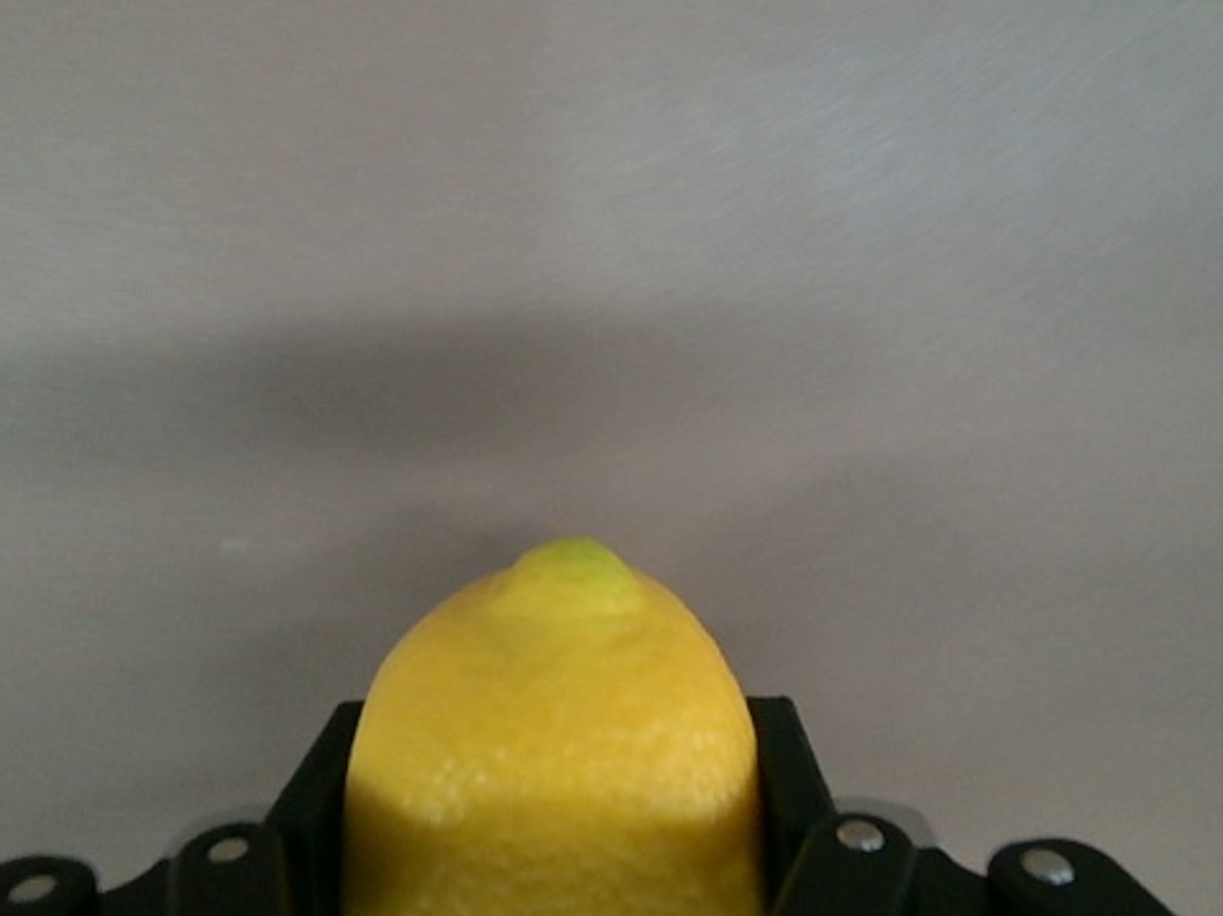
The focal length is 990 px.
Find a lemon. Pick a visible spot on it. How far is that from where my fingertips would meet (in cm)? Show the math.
Where the fingertips would meet: at (565, 743), depth ≈ 16.4 cm
Lemon: at (553, 786), depth ≈ 12.5 cm
Forward = object depth - fingertip depth = 12.5 - 16.4 = -3.9 cm
Right of the fingertips ≈ 0.1 cm
Down from the fingertips ≈ -0.9 cm
Distance = √(forward² + right² + down²) = √((-3.9)² + 0.1² + (-0.9)²) = 4.0 cm
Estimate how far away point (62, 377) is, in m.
0.215
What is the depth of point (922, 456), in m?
0.214
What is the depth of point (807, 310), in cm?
21.1
